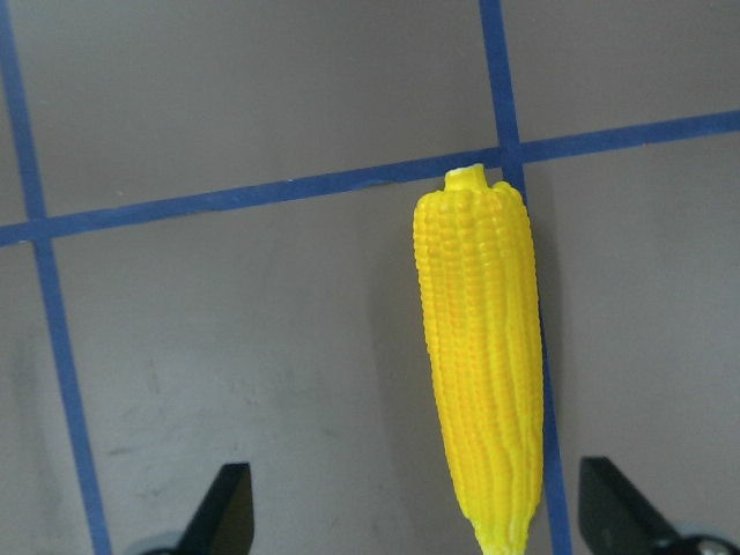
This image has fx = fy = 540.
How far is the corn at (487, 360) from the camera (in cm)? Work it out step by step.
Real size: about 4.7 cm
Endpoints: (431, 368), (541, 354)
Size in the image = sqrt((541 - 431)^2 + (368 - 354)^2) = 111 px
Depth = focal length * real size / size in the image = 540 * 4.7 / 111 = 22.9 cm
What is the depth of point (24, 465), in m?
0.28
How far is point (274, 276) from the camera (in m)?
0.27
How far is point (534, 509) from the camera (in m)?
0.24
